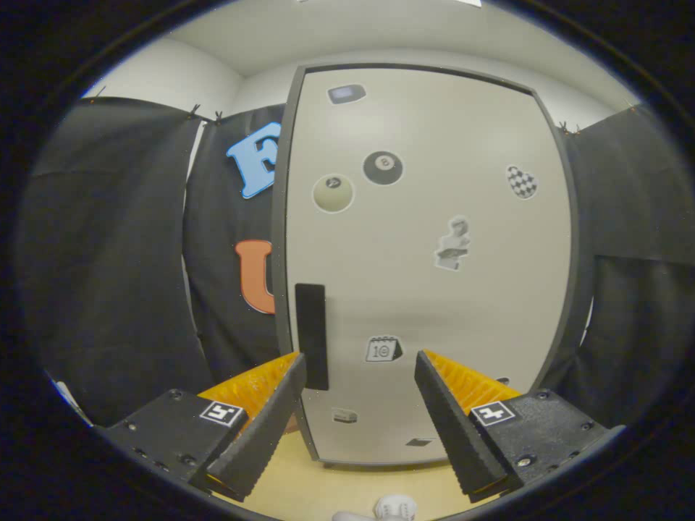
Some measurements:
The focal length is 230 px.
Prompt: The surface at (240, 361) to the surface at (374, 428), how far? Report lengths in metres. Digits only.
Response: 0.837

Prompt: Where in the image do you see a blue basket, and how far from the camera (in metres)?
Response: Not found

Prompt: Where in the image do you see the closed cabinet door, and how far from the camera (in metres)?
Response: (425, 253), 0.240 m

